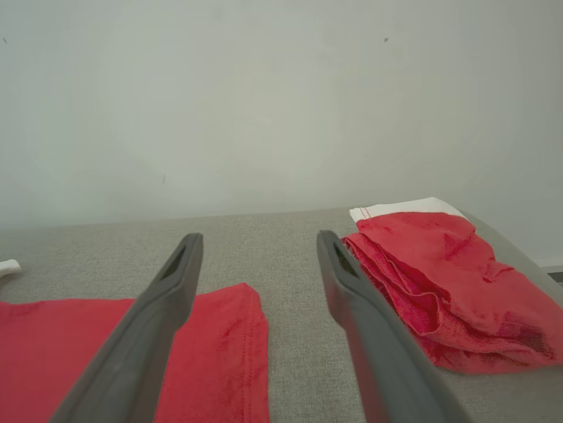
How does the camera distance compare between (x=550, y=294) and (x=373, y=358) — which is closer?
(x=373, y=358)

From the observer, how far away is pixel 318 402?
0.590 ft

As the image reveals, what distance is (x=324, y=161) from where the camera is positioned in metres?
0.527

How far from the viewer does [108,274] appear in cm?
28.8

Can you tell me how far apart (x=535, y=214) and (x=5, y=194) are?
1.054 m

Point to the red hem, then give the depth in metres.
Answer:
(233, 346), 0.210 metres

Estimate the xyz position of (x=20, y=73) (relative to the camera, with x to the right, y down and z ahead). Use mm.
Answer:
(-413, -219, 442)

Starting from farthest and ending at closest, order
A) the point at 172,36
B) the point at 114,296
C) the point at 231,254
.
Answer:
the point at 172,36 > the point at 231,254 > the point at 114,296

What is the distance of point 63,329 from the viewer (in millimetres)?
223

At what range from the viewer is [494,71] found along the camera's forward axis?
0.469 m

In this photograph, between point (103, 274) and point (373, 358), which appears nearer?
point (373, 358)

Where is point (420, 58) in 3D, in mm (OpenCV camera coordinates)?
(209, -231, 459)

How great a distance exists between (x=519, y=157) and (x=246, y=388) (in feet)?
2.004

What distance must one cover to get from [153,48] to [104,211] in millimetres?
312

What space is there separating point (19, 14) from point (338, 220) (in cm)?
54.6

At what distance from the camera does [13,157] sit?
0.499m

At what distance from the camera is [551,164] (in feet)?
1.774

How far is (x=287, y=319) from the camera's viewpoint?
0.772 ft
